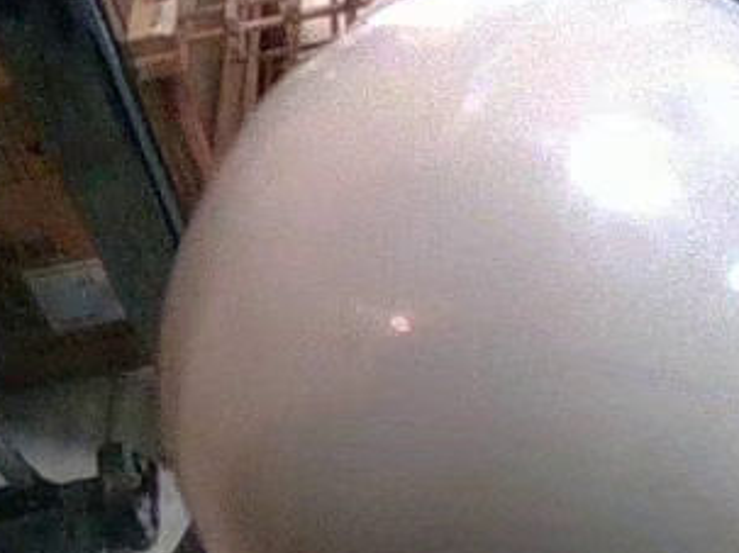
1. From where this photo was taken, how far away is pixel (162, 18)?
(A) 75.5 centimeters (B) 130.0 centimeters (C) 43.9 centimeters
(A) 75.5 centimeters
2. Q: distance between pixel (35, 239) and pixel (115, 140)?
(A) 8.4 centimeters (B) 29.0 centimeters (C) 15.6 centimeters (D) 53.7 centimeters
(B) 29.0 centimeters
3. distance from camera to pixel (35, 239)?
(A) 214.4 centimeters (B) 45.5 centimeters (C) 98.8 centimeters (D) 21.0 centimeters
(C) 98.8 centimeters
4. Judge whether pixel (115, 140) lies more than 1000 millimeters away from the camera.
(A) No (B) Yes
(A) No
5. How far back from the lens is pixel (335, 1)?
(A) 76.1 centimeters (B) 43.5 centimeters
(A) 76.1 centimeters
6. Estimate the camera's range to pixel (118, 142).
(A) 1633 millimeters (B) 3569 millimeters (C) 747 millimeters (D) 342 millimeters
(C) 747 millimeters
